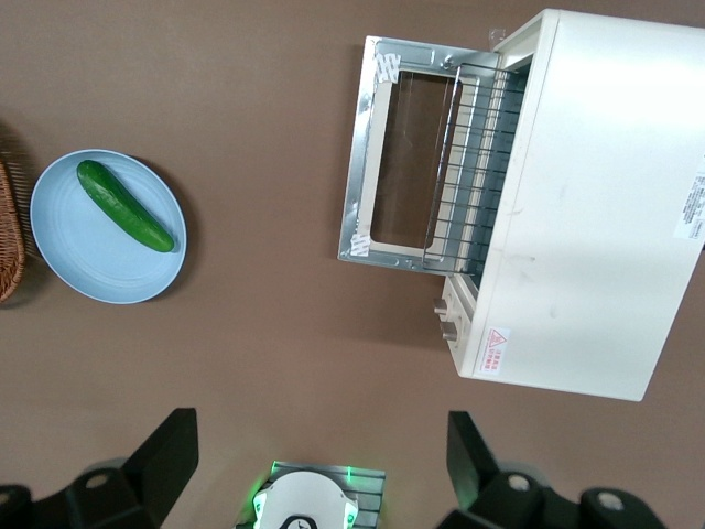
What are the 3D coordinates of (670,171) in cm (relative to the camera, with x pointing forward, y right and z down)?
(38.1, 28.4, -8.5)

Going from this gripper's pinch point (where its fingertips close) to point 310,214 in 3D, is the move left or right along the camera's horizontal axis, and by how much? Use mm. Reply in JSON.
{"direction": "left", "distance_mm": 59}

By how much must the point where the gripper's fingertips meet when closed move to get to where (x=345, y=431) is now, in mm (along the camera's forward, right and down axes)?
(570, -11, 232)

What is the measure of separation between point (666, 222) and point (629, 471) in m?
0.551

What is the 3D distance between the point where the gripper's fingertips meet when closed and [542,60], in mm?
350

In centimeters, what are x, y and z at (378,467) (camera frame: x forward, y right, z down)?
(74.7, 3.7, 35.8)

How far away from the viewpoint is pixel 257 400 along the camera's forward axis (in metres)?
0.711

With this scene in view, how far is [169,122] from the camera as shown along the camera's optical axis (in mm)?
579

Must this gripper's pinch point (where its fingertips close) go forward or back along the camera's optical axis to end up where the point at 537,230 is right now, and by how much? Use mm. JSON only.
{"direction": "forward", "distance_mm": 248}

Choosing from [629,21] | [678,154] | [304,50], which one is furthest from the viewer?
[304,50]

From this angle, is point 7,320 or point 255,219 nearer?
point 255,219

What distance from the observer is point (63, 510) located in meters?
0.087

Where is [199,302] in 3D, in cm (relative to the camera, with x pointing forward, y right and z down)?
(66.0, -24.5, 5.8)

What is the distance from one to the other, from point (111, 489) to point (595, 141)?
0.421 metres

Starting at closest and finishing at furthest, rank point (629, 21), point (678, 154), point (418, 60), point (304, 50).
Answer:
1. point (629, 21)
2. point (678, 154)
3. point (418, 60)
4. point (304, 50)

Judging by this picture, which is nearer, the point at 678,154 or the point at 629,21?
the point at 629,21

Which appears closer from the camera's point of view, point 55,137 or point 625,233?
point 625,233

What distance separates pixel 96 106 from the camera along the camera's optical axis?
57.5 centimetres

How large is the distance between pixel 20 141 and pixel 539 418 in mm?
896

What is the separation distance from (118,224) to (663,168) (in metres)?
0.646

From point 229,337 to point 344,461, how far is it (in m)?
0.300

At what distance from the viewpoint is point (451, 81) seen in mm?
554

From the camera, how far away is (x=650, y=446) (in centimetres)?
71.4

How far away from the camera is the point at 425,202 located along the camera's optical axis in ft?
1.993

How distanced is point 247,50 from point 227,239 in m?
0.260

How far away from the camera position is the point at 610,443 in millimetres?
715

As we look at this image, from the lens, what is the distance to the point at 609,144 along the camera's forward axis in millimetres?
376
